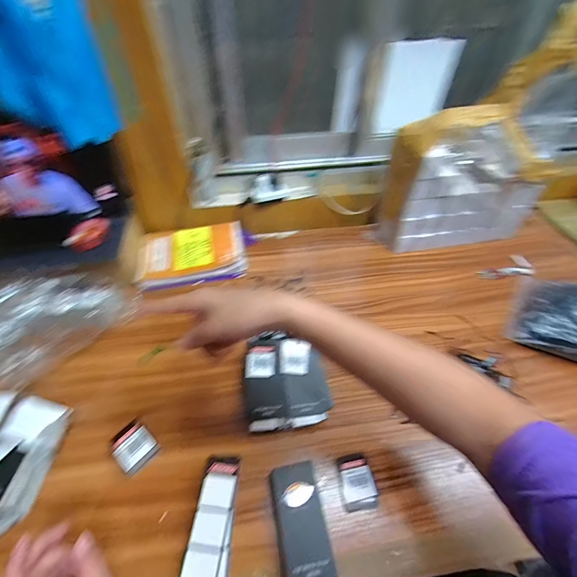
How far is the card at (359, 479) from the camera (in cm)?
38.9
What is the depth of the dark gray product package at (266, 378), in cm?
44.3
